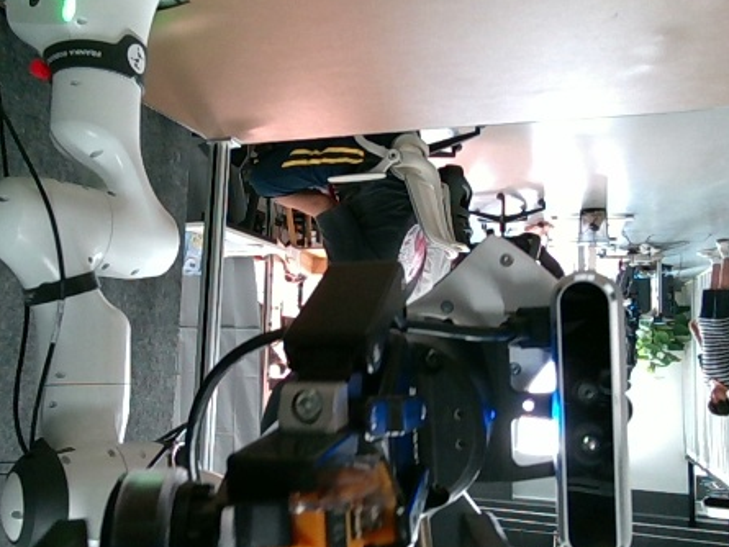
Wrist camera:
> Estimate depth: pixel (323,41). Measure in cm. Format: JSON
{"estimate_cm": 104.0}
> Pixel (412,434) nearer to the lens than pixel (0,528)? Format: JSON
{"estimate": true}
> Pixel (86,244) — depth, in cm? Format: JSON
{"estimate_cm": 71.0}
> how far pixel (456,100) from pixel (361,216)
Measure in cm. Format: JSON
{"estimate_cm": 117.3}
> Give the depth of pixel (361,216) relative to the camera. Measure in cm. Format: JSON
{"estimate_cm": 243.8}
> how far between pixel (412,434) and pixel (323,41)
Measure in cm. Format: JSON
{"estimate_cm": 91.3}
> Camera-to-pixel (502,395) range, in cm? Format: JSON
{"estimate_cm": 27.0}
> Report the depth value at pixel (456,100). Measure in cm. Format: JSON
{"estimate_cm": 128.9}
